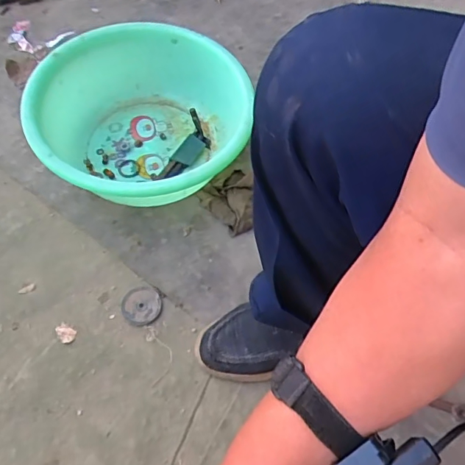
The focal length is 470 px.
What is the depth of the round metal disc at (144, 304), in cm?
69.5
